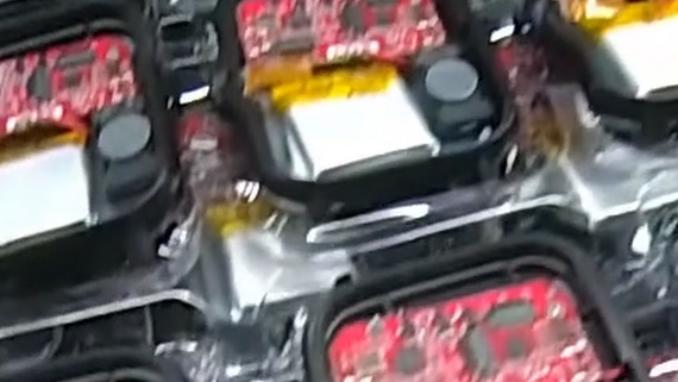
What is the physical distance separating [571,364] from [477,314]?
0.041 ft

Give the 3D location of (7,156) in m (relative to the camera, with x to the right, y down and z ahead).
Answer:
(-0.046, -0.005, 0.129)

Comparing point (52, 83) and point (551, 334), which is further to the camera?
point (52, 83)

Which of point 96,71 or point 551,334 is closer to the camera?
point 551,334

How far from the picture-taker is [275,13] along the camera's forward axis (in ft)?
0.462

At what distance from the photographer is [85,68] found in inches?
5.43

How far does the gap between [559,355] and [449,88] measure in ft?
0.136

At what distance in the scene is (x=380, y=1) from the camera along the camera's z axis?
14.3 centimetres

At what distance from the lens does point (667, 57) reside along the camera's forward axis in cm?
13.3

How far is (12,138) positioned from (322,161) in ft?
0.143

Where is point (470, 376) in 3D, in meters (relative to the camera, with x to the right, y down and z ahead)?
(0.015, 0.022, 0.108)

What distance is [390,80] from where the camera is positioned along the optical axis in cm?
13.5

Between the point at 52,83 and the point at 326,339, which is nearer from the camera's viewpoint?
the point at 326,339

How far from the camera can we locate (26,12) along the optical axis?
14.6cm

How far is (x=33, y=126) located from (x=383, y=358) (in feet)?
0.198

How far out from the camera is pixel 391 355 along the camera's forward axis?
110mm

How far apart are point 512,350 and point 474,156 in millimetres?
29

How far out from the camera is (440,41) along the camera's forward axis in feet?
0.457

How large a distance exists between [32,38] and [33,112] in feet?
0.053

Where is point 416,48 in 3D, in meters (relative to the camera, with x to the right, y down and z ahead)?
(0.012, -0.021, 0.138)

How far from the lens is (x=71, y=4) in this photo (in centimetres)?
14.6
